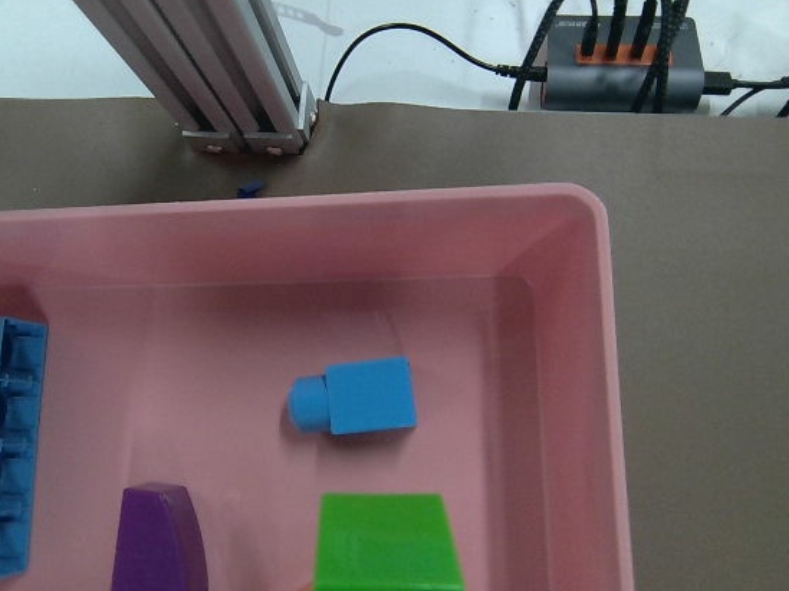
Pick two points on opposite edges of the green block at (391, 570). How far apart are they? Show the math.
Actual span ≈ 3.0 cm
Endpoints: (315, 570), (460, 570)
Span in the image = 460 - 315 = 145 px
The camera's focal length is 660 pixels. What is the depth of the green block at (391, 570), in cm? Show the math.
Distance from the camera = focal length * actual span / span in the image = 660 * 3.0 / 145 = 13.7 cm
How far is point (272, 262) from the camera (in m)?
0.32
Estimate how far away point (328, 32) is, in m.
0.49
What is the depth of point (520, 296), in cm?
32.8
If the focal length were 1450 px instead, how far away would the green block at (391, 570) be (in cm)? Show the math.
Distance from the camera = focal length * actual span / span in the image = 1450 * 3.0 / 145 = 30.0 cm
